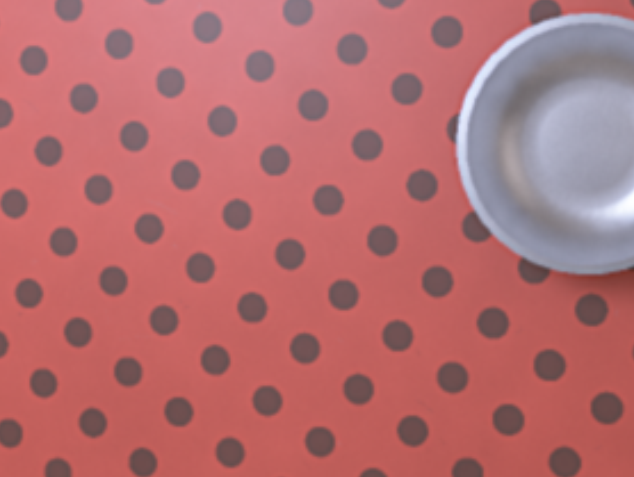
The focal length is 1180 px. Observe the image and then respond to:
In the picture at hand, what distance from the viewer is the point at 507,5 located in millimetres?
415

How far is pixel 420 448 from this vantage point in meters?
0.43

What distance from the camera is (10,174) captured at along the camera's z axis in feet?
1.52

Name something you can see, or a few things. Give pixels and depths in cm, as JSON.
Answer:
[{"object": "bowl", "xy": [589, 144], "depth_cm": 40.8}]

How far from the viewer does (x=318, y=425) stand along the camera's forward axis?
0.44 m

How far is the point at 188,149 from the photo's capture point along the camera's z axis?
1.465 feet

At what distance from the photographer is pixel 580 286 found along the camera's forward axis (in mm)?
417

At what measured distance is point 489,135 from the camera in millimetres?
410

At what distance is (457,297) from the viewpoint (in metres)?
0.43
